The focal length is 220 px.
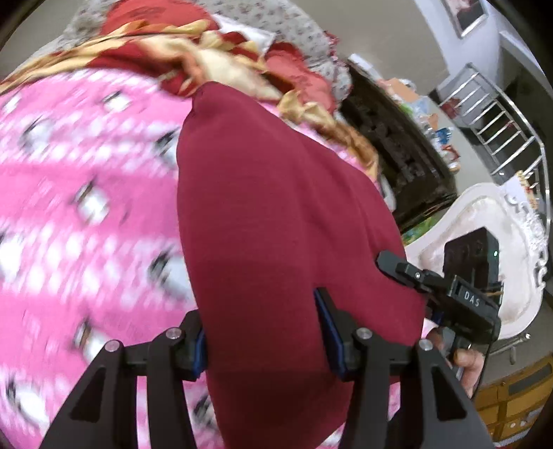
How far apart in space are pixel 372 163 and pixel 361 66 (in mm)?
1009

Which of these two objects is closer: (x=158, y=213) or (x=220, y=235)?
(x=220, y=235)

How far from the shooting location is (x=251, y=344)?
0.076m

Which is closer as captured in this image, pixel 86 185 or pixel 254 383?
pixel 254 383

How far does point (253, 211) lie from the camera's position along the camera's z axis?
97mm

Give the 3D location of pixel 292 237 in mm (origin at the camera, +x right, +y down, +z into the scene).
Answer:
(7, 6, 101)

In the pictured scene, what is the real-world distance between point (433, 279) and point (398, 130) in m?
1.096

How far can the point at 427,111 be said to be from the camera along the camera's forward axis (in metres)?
1.228

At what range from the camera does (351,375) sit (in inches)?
2.35

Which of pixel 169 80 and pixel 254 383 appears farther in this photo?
pixel 169 80

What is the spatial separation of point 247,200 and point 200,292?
0.046 meters

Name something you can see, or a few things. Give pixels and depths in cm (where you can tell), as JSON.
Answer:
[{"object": "pink penguin blanket", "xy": [81, 206], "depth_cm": 14.2}, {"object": "white chair", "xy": [471, 212]}, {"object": "dark carved cabinet", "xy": [398, 150], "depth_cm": 97.2}, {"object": "floral pillow", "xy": [293, 26]}, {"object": "dark red garment", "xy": [275, 220], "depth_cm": 10.0}]

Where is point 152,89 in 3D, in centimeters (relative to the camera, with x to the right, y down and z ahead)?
(-16.2, -18.3, 21.2)

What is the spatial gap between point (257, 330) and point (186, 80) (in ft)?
1.048

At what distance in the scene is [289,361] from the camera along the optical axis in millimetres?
74

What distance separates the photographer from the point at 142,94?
199mm

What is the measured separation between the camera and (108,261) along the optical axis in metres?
0.142

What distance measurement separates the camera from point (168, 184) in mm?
205
